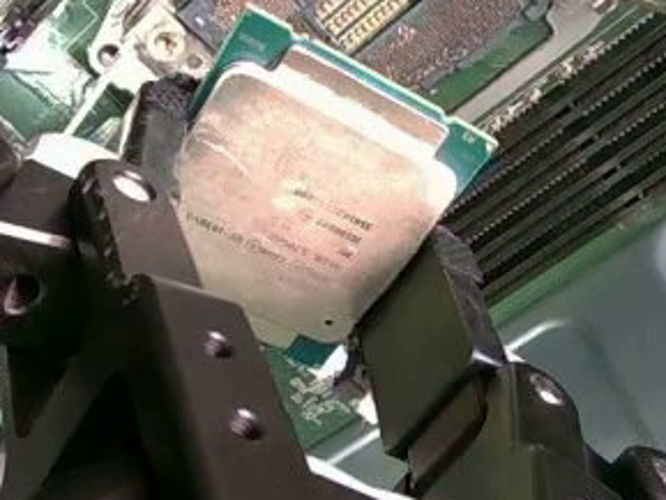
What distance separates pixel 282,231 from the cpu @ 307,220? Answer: approximately 0.4 centimetres
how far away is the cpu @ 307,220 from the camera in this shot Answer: approximately 14.5 centimetres
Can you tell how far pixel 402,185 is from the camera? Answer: approximately 14.3 centimetres
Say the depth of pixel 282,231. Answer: approximately 14.6 centimetres
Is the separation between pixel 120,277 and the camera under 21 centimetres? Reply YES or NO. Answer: YES
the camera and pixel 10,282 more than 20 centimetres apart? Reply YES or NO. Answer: NO
